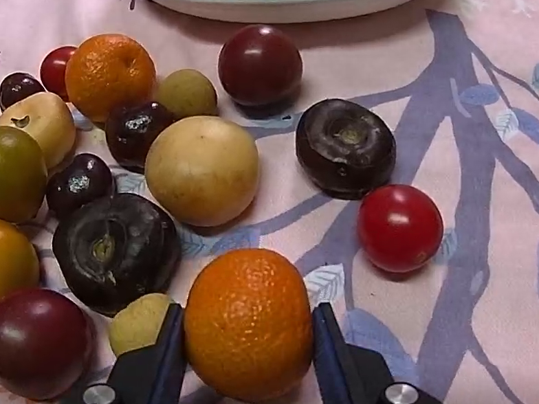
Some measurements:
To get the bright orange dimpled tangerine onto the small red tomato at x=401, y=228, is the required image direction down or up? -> Up.
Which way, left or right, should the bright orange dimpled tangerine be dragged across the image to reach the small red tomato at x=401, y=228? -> Right.
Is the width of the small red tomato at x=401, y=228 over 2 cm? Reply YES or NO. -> YES.
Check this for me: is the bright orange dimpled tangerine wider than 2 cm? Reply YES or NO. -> YES.
